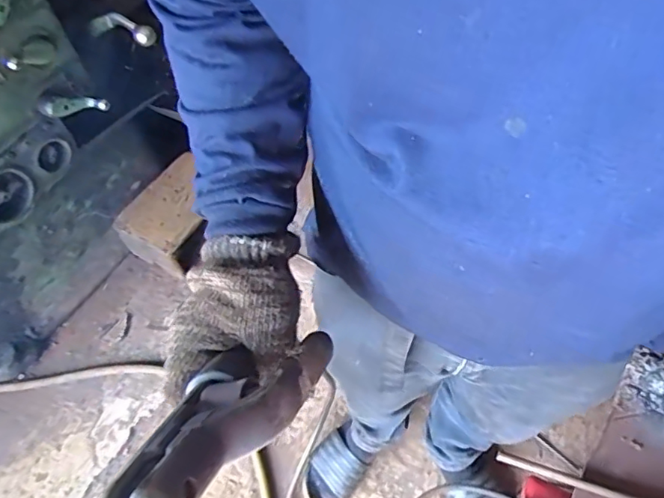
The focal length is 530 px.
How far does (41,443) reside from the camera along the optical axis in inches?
46.75

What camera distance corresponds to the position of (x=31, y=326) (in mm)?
1295

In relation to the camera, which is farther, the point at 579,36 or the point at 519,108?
the point at 519,108

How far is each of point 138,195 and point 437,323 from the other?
1166 millimetres

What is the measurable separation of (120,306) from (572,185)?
4.384 ft

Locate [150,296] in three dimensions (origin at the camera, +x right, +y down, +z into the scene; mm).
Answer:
(-459, 118, 1372)

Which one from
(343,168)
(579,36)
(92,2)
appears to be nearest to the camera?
(579,36)

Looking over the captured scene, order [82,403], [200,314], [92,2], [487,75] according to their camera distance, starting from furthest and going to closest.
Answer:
[82,403] > [92,2] > [200,314] > [487,75]

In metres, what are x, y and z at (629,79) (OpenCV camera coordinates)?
(0.101, -0.058, 0.176)

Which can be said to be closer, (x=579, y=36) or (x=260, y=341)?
(x=579, y=36)

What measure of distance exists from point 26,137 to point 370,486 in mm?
942

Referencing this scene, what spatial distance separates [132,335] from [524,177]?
1247mm

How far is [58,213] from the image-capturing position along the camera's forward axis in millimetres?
1247

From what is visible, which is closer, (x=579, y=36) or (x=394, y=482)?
(x=579, y=36)

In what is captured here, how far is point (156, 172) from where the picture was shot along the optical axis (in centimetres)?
137.5

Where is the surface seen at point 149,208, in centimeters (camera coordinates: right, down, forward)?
(-44.9, -10.3, 132.1)

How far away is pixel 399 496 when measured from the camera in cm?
107.8

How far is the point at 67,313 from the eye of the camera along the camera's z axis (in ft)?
4.421

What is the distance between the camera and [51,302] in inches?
51.72

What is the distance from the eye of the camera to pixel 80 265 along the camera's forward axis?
1.350 meters

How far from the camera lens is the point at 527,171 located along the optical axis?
8.68 inches

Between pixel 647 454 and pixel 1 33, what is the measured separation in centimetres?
101.1
